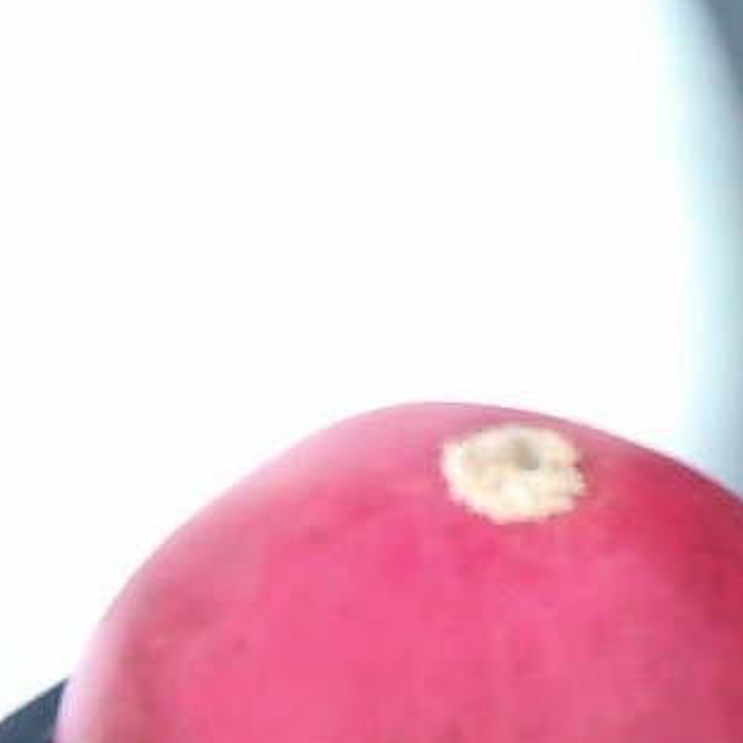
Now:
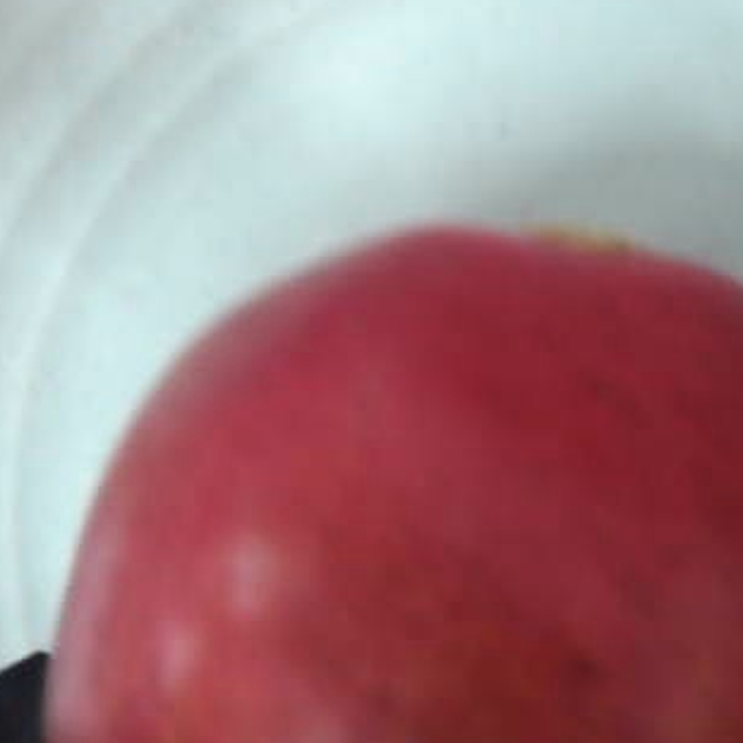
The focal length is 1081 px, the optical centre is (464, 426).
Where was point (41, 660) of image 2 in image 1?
on the gripper
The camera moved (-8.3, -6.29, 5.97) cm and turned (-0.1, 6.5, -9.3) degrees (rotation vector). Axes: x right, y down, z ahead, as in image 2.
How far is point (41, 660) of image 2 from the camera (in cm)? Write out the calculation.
In image 1: it moves with the camera, so can't triangulate
Depth ≈ 11.8 cm
